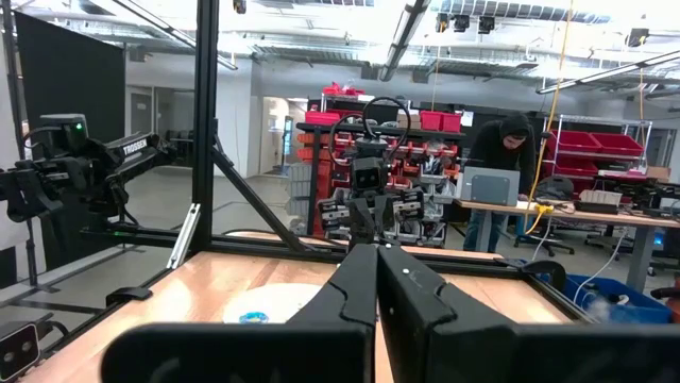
1. what depth is the spot at (x=554, y=56) at
I need it in m.
4.34
2. What distance separates the spot at (x=554, y=56) from the spot at (x=68, y=51) (m)?
5.04
3. Need depth of the spot at (x=434, y=181) from the camera. I need it in m.
2.23
